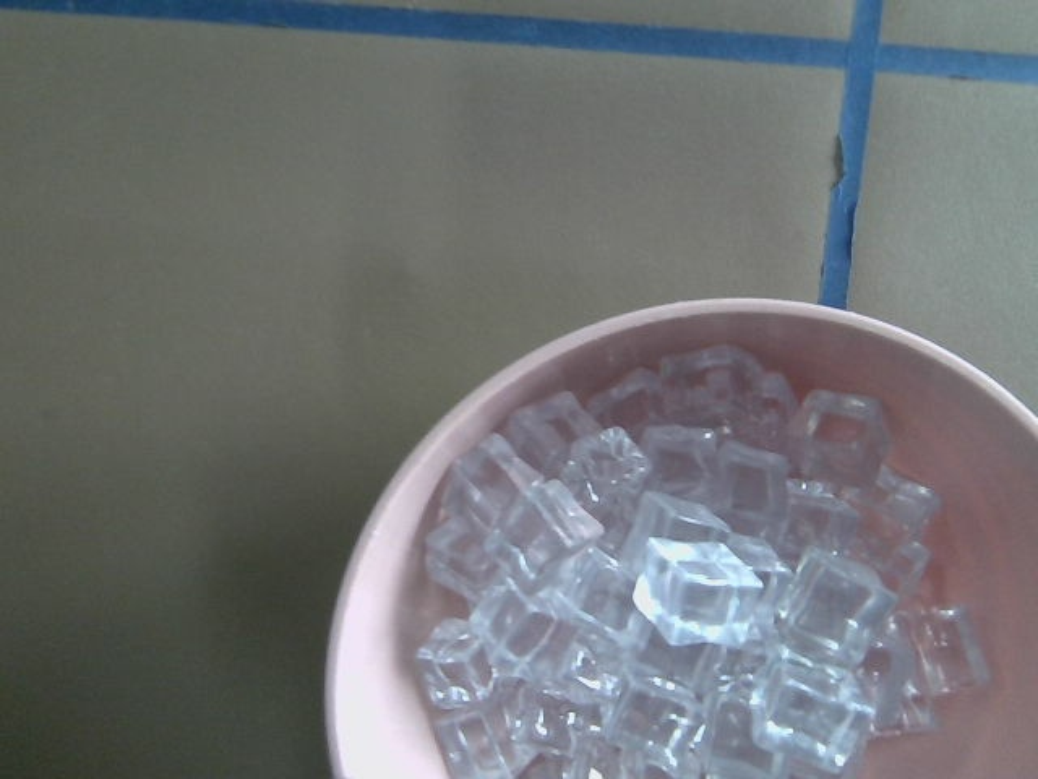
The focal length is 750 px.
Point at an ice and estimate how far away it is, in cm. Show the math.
Pixel: (837, 430)
Endpoints: (788, 430), (889, 444)
Size in the image = sqrt((889 - 788)^2 + (444 - 430)^2) = 102 px
Real size ≈ 3.1 cm
Depth = focal length * real size / size in the image = 750 * 3.1 / 102 = 22.8 cm
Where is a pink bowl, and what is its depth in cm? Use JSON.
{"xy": [964, 434], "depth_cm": 20.2}
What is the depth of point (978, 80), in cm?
26.8
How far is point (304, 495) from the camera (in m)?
0.288
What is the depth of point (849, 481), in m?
0.232
